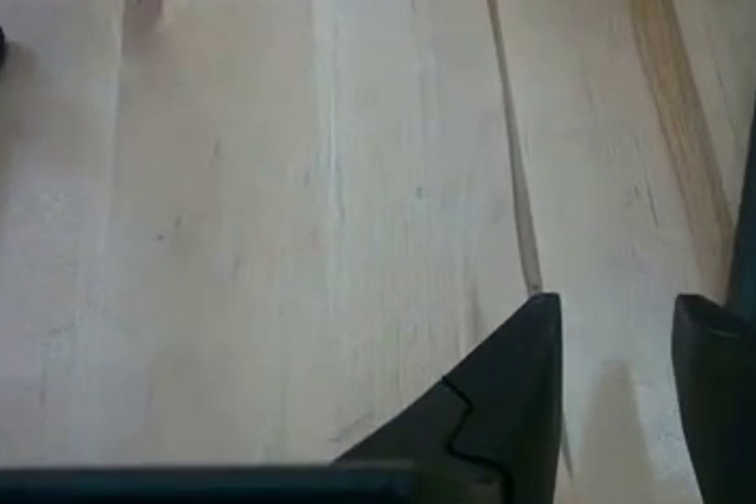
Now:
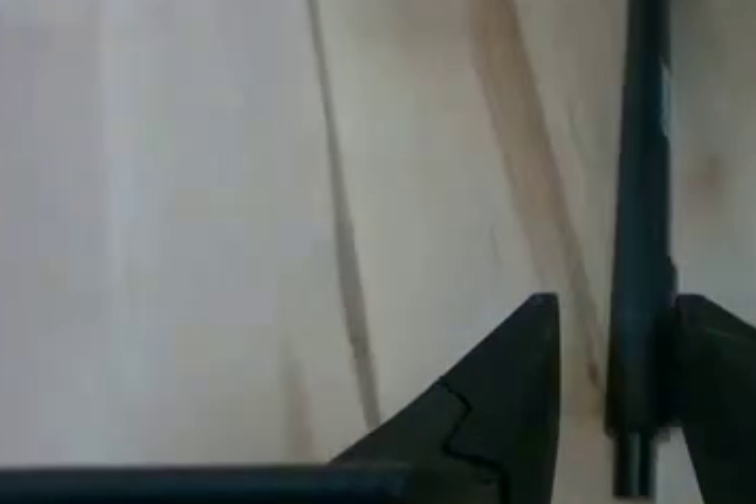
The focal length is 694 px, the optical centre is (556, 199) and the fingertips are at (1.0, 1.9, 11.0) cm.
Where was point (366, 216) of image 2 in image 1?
[537, 173]
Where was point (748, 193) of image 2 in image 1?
out of view
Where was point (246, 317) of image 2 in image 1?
[436, 262]
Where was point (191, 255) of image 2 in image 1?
[390, 206]
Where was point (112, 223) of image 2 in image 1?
[327, 176]
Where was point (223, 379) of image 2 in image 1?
[417, 316]
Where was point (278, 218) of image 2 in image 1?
[462, 175]
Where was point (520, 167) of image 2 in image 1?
[675, 137]
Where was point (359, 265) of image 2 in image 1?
[532, 220]
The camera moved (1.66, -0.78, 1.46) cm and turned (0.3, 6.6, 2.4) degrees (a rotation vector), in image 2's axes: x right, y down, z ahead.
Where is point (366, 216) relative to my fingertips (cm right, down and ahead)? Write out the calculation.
In image 1: (537, 173)
Lens distortion: small
With the camera's turn undone = (537, 173) rotated by (-0.3, -6.6, -2.4) degrees = (455, 179)
Parallax in x = 455 - 366 = 89 px
Pixels from centre = 455 - 556 = -101 px
Depth = (focal length · move right - pixels from centre · move ahead) / parallax = (694 · 1.66 - (-101) · 1.46) / 89 = (1152.04 - (-147.46)) / 89 = 1299.5 / 89 = 14.6 cm
Right of the camera = (x - centre x) · depth / focal length = (366 - 556) · 14.6 / 694 = -4.0 cm
Down from the camera = (y - centre y) · depth / focal length = (216 - 199) · 14.6 / 694 = 0.4 cm
From the fingertips = (right, down, depth) - fingertips = (-4.0, 0.4, 14.6) - (1.0, 1.9, 11.0) = (-5.0, -1.5, 3.6) cm
Is that point where the fingertips would close? no
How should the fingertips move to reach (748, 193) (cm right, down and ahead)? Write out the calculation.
In image 1: out of view, so can't triangulate
Depth ≈ 15.7 cm
Right of the camera = (x - centre x) · depth / focal length = (748 - 556) · 15.7 / 694 = 4.3 cm
Down from the camera = (y - centre y) · depth / focal length = (193 - 199) · 15.7 / 694 = -0.1 cm
From the fingertips = (right, down, depth) - fingertips = (4.3, -0.1, 15.7) - (1.0, 1.9, 11.0) = (3.3, -2.0, 4.7) cm
Is that point where the fingertips would close? no
